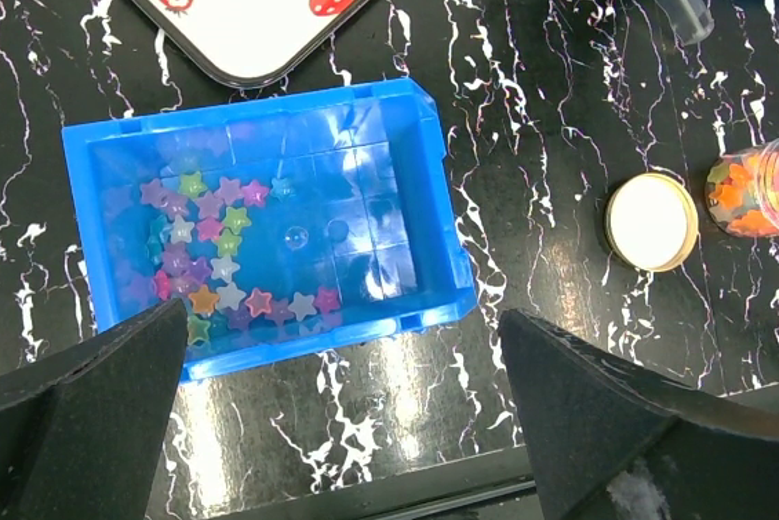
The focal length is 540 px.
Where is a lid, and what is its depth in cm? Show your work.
Position in the image: (650, 214)
Edge pixels: (619, 188), (686, 256)
Apparent size = sqrt((686 - 619)^2 + (256 - 188)^2) = 95 px
Physical size: about 8.5 cm
Distance = focal length * physical size / apparent size = 540 * 8.5 / 95 = 48.3 cm
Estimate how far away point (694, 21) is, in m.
0.430
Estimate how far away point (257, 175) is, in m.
0.416
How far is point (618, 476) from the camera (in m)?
0.089
